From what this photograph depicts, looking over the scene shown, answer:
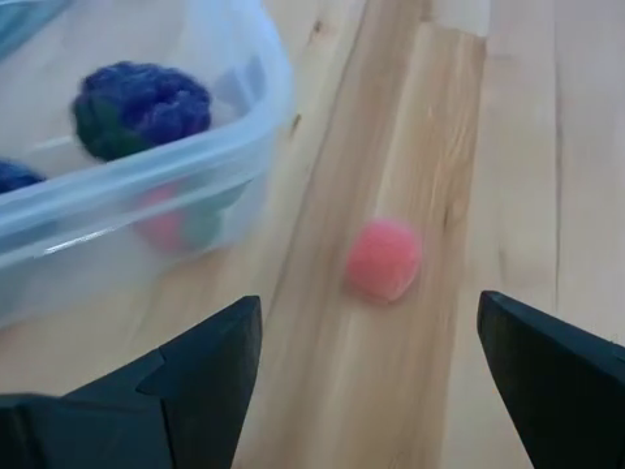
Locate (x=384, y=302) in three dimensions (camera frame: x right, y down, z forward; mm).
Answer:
(31, 29, 178)

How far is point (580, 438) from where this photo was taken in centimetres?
6.6

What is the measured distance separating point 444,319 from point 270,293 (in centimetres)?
7.4

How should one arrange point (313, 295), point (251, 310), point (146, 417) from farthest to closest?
point (313, 295) > point (251, 310) > point (146, 417)

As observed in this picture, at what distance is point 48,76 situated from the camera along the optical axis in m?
0.227

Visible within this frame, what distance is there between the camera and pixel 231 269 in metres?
0.182

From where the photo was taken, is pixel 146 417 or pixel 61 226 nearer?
pixel 146 417

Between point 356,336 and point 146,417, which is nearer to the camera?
point 146,417

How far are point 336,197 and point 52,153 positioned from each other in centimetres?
13.6

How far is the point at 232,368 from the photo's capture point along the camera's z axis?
0.273 ft

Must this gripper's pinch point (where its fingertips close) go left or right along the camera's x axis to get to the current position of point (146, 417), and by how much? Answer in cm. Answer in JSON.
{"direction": "left", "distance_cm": 3.6}

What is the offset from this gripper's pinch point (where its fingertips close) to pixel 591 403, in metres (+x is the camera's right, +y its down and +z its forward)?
(0.029, 0.006, -0.045)

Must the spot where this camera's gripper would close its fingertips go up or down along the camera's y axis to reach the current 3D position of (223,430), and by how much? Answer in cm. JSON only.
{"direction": "down", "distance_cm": 1.7}

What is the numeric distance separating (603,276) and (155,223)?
7.58 inches

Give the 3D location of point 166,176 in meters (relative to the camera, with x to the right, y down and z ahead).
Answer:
(-0.036, -0.014, 0.107)

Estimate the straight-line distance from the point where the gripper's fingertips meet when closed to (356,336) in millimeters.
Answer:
66

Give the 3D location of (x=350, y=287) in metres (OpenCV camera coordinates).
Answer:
(0.017, 0.023, 0.181)

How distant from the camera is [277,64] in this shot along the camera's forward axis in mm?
118

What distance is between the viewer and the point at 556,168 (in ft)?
0.707

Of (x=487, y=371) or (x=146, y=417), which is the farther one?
(x=487, y=371)

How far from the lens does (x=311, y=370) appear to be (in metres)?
0.164

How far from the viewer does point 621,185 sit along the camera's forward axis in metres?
0.212

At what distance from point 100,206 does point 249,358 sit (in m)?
0.054

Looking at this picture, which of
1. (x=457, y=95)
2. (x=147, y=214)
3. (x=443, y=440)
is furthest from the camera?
(x=457, y=95)

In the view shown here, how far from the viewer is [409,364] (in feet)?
0.548

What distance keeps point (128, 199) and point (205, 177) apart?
2.0 centimetres

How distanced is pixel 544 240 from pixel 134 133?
0.185 m
